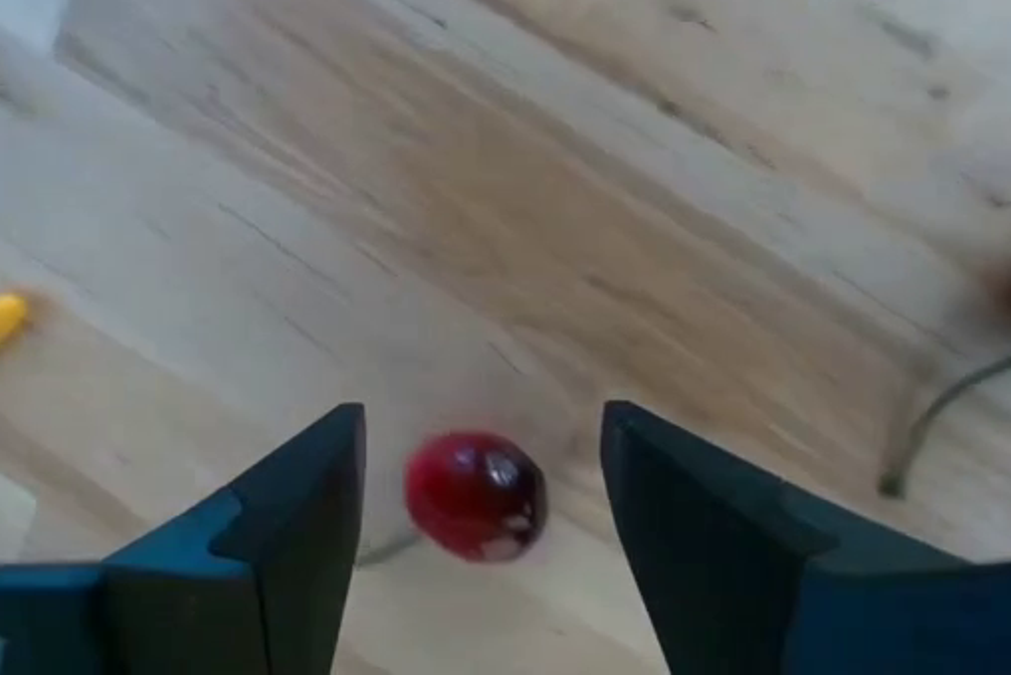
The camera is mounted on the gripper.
The small red cherry at (474, 494) less wide than 0.04m? Reply YES or NO.
=> YES
How far into the scene is the small red cherry at (474, 494), counting from the camera?
=> 0.11m
